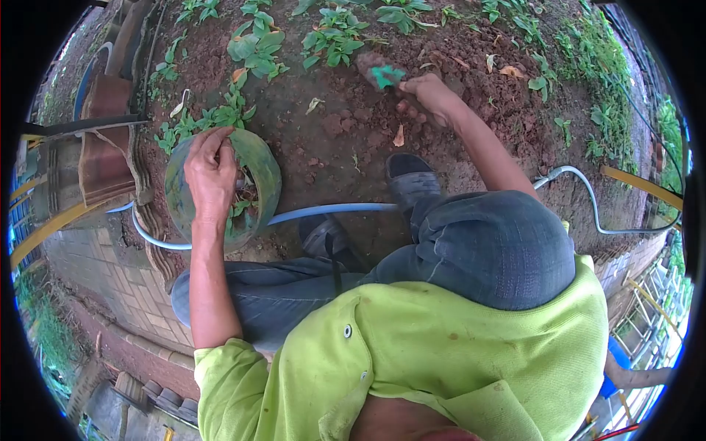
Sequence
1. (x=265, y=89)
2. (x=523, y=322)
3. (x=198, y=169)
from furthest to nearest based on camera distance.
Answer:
(x=265, y=89), (x=198, y=169), (x=523, y=322)

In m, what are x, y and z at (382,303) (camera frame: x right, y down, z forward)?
(0.023, 0.068, 0.192)

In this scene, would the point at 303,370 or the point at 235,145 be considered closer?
the point at 303,370

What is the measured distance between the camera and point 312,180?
479 millimetres

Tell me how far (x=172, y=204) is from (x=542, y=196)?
0.960 m

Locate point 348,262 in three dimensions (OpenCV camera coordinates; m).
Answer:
(-0.018, 0.080, 0.506)

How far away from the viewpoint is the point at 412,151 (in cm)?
45.7

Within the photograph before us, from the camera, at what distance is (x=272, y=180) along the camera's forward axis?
1.243 feet

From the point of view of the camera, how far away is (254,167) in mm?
323

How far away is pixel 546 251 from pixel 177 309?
44.4cm

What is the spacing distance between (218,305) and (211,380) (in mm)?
101

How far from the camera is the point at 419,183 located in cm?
44.5

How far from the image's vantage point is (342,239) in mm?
500

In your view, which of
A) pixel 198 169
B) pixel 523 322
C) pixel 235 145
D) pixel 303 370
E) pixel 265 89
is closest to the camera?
pixel 523 322

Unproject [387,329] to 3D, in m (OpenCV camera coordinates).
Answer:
(0.025, 0.083, 0.168)

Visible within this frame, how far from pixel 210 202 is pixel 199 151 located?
65 millimetres

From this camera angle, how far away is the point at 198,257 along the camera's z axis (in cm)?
23.4

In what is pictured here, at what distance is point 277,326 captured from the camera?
0.321 meters

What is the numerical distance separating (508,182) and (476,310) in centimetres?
23.2

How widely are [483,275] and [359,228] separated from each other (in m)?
0.431

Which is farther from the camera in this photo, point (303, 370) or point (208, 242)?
point (208, 242)

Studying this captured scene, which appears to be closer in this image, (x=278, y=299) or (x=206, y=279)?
(x=206, y=279)

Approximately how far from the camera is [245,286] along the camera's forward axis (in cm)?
32.0
